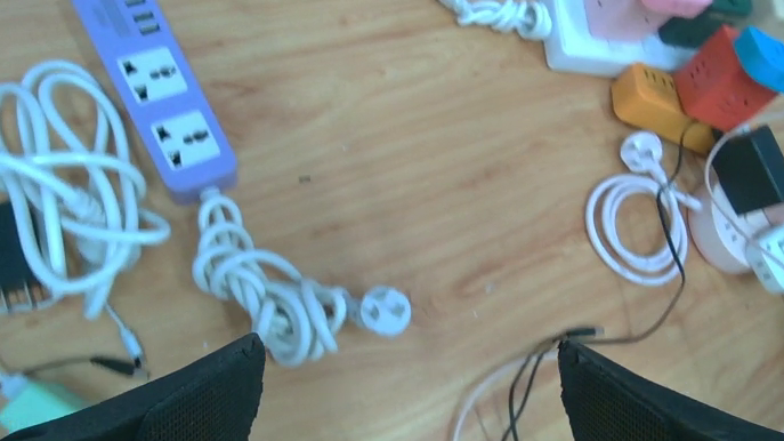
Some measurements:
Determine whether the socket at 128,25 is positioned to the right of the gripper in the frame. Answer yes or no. no
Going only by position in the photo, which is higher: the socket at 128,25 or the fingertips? the socket at 128,25
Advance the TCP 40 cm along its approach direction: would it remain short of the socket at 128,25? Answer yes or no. no
